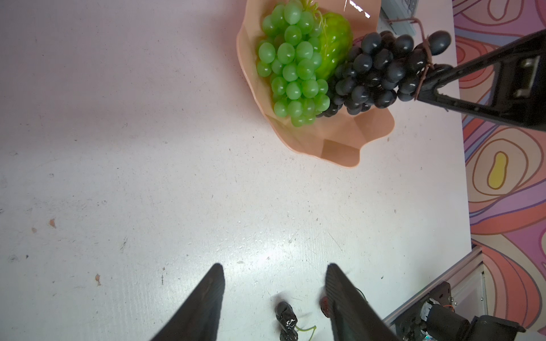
To get my fingers lined up with the peach-pink fruit bowl at pixel (340, 144), which way and how far do I move sideways in inches? No need to be exact. Write numbers in words.
Answer:
Right by four inches
What's the fingertip-to-target distance if the target is the lime-green ball at pixel (336, 44) in inches? No need to be exact. Write numbers in words.
Answer:
Ten inches
How far is the peach-pink fruit bowl at pixel (340, 144) from me, looking through this camera in inches? No need to be exact. Write numbers in words.
Answer:
Eleven inches
